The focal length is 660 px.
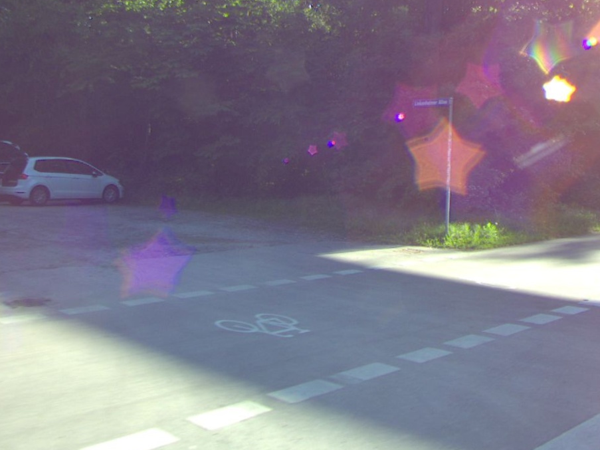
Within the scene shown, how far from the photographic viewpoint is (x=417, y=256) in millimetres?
11403

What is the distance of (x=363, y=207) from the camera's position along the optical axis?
16.7 meters

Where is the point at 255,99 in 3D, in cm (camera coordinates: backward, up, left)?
(-2066, 383, 143)

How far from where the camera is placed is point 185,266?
9.79 metres

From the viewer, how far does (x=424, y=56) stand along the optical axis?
16726 mm

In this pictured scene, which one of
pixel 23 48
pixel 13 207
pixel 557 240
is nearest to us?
pixel 557 240

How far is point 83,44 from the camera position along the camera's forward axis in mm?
22046

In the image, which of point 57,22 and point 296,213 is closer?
point 296,213

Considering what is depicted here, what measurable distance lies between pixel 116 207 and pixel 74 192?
300 centimetres

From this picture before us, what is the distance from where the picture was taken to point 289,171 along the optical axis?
68.9 ft

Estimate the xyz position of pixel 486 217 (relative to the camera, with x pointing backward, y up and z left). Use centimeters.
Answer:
(-1629, 19, -445)

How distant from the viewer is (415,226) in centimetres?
1460

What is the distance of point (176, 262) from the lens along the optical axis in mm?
9994

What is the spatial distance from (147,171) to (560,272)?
1937cm

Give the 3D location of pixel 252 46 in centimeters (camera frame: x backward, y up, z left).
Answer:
(-2317, 613, 173)

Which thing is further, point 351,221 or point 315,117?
point 315,117

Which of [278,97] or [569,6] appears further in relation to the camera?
[278,97]

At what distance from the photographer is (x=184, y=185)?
22.6m

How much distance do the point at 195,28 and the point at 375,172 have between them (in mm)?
7225

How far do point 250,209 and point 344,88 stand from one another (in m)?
5.57

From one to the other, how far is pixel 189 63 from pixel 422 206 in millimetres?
10136

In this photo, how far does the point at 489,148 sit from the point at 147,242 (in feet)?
31.5

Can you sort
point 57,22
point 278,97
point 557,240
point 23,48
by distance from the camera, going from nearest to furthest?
point 557,240 < point 278,97 < point 57,22 < point 23,48
